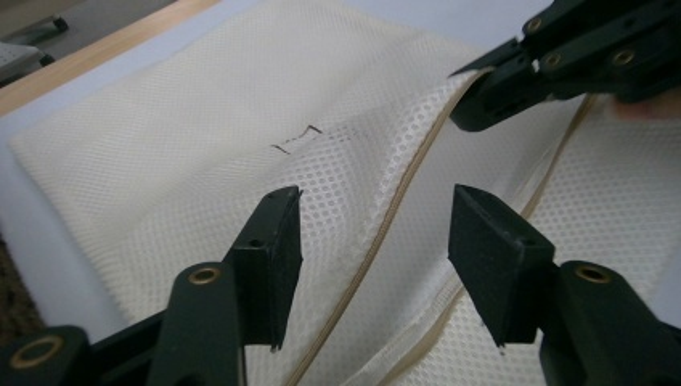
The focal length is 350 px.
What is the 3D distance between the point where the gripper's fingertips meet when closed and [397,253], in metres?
0.08

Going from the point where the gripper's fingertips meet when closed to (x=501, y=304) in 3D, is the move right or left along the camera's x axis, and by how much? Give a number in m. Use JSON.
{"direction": "right", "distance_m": 0.025}

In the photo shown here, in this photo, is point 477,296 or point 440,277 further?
point 440,277

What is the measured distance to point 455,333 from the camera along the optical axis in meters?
0.16

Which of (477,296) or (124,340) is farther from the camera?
(477,296)

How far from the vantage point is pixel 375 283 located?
0.18 metres

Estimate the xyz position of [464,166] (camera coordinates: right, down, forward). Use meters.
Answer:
(0.078, -0.017, 0.217)

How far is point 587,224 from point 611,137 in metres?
0.05

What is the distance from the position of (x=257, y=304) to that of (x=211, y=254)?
5.30 inches

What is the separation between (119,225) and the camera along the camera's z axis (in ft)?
0.71

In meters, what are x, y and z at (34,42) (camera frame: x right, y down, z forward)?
(-1.293, -0.636, 1.464)

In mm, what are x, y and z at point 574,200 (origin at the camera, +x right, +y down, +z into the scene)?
(123, 4, 183)

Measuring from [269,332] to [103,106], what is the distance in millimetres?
291

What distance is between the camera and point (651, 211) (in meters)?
0.17

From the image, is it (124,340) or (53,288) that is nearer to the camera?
(124,340)

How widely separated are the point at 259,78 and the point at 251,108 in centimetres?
3.7

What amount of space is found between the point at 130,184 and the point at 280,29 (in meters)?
0.19

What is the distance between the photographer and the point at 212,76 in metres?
0.29

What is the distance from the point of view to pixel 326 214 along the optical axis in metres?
0.16

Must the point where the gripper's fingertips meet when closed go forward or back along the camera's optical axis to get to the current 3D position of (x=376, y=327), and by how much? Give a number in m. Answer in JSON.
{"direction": "forward", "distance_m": 0.054}

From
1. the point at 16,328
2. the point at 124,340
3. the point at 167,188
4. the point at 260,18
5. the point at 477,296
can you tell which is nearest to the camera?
the point at 124,340

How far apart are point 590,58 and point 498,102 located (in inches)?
1.36

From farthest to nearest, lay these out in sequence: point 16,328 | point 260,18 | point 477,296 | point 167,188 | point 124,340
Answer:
point 260,18 > point 167,188 > point 16,328 > point 477,296 > point 124,340

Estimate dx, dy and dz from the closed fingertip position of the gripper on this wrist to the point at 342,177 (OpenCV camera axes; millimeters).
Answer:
(-9, -15, 52)

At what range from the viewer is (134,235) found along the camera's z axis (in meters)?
0.21

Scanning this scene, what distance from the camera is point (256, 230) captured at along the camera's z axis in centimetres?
8.1

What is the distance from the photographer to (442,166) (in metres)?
0.22
